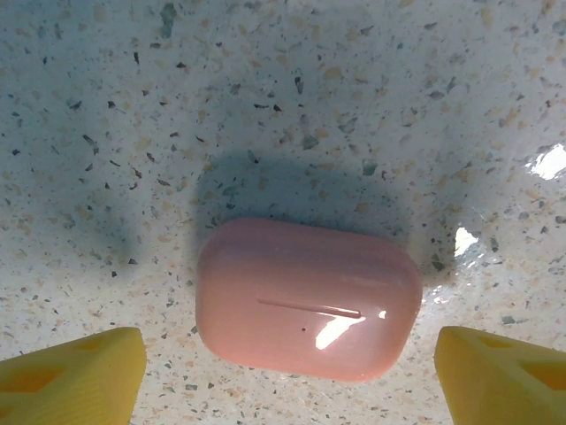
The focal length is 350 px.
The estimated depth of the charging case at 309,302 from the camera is 3.4 inches.
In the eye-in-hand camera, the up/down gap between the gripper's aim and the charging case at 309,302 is 0.6 inches up.
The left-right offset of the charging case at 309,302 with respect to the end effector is 0.2 inches to the right.
